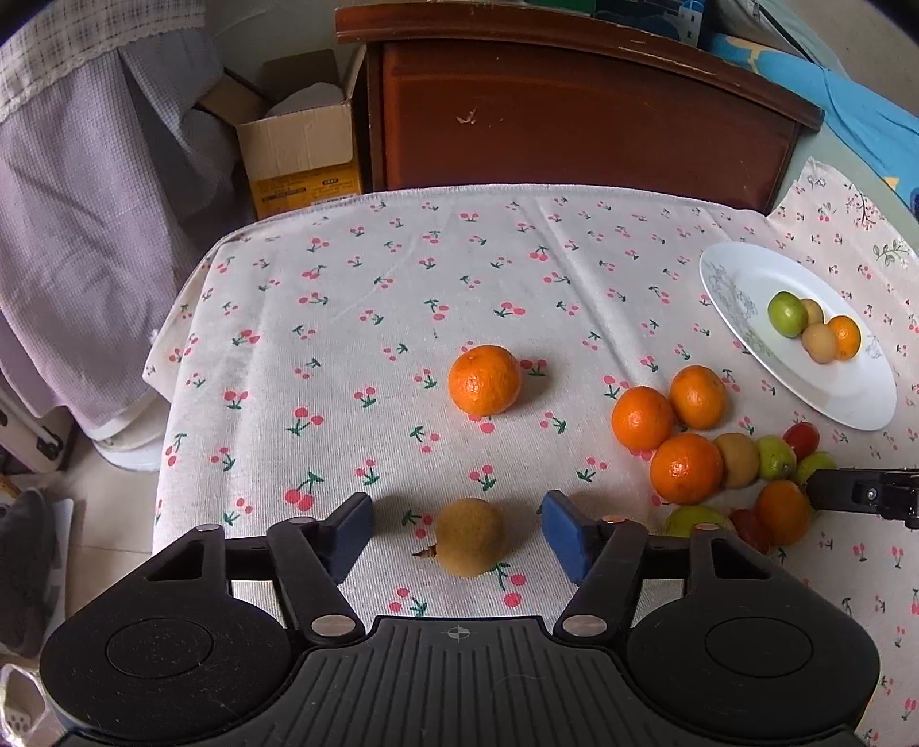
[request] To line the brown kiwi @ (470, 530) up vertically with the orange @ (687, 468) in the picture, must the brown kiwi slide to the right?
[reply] yes
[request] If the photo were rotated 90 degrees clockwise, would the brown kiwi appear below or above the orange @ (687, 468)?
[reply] above
